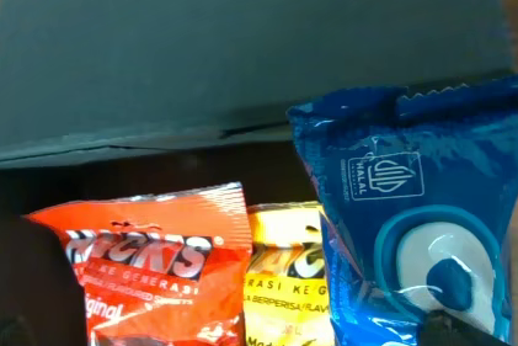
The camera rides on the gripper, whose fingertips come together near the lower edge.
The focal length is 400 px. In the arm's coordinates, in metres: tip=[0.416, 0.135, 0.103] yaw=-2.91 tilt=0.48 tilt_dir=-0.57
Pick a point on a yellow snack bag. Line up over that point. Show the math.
Yellow snack bag: pixel (284, 291)
Going straight down, the gripper lands at: (277, 275)
Offset right in the image: about 0.003 m
Offset up in the image: about -0.006 m
Image right, in the arm's axes = (cos(yaw), sin(yaw)) = (cos(-2.91), sin(-2.91)) = (-0.973, -0.230)
Image up, in the arm's axes = (-sin(yaw), cos(yaw)) = (0.230, -0.973)
Move = offset right * image right + offset up * image up = 0.003 * (-0.973, -0.230) + (-0.006) * (0.230, -0.973) = (-0.004, 0.005) m
New position = tip + move = (0.416, 0.135) + (-0.004, 0.005) = (0.412, 0.140) m
Distance to move = sqrt((-0.004)^2 + 0.005^2) = 0.006 m
Lined up to begin with (within 0.02 m)? 0.006 < 0.02, so yes
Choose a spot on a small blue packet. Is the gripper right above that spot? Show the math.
Small blue packet: pixel (414, 158)
Going straight down, the gripper lands at: (277, 275)
Offset right in the image: about 0.041 m
Offset up in the image: about 0.044 m
Image right, in the arm's axes = (cos(yaw), sin(yaw)) = (cos(-2.91), sin(-2.91)) = (-0.973, -0.230)
Image up, in the arm's axes = (-sin(yaw), cos(yaw)) = (0.230, -0.973)
Move = offset right * image right + offset up * image up = 0.041 * (-0.973, -0.230) + 0.044 * (0.230, -0.973) = (-0.030, -0.052) m
New position = tip + move = (0.416, 0.135) + (-0.030, -0.052) = (0.386, 0.083) m
Distance to move = sqrt((-0.030)^2 + (-0.052)^2) = 0.060 m
Lined up (within 0.02 m)? 0.060 >= 0.02, so no
